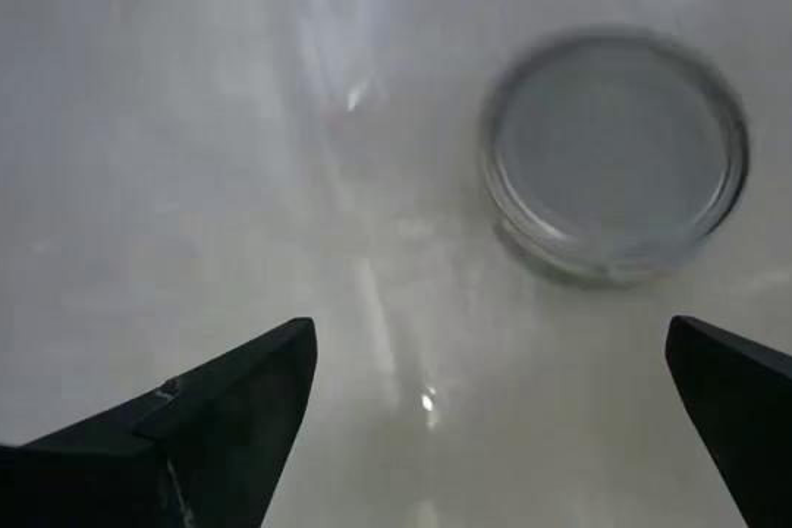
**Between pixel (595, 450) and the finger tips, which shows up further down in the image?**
Pixel (595, 450) is further down in the image.

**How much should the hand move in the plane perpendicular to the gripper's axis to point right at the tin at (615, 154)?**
You'd go 41 millimeters to the right and 34 millimeters up.

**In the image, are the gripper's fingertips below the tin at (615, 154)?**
Yes.

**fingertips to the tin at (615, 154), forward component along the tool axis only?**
The tin at (615, 154): 66 millimeters.

